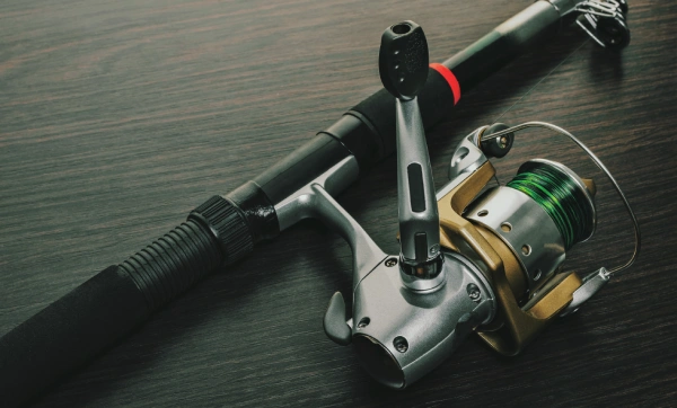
**Give me the depth of the reel spool at [537, 218].**
~414 mm

**What's the spatial distance between the green fishing line at [557, 200] and the reel spool at [537, 218]?**
~11 mm

**Which one is farther, camera-wise: the spot at pixel [657, 222] or the reel handle arm at [411, 140]?**
The spot at pixel [657, 222]

**How far is the spinning reel at [455, 241] from where the picture was taken?**
~407 mm

**How far away does the green fishing line at [557, 200] sit from the point where this was shot?**
~419 mm

